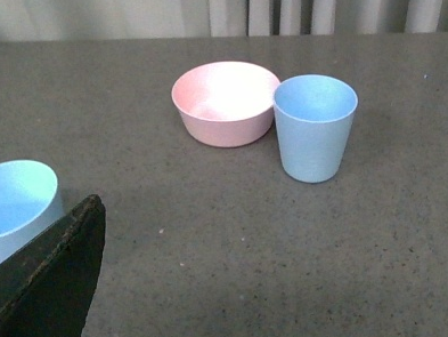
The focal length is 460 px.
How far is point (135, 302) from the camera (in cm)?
33.6
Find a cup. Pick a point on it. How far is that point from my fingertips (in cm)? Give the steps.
Where the fingertips would meet: pixel (289, 205), depth ~ 10.0 cm
Cup: pixel (315, 106), depth ~ 45.8 cm
Ahead = object depth - fingertip depth = 45.8 - 10.0 = 35.8 cm
Right of the fingertips ~ 5.4 cm
Down from the fingertips ~ -1.9 cm
Distance = sqrt(ahead**2 + right**2 + down**2) = sqrt(35.8**2 + 5.4**2 + (-1.9)**2) = 36.3 cm
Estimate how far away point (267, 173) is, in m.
0.452
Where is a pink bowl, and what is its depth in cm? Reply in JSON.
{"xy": [224, 98], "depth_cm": 55.1}
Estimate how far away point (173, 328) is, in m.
0.318
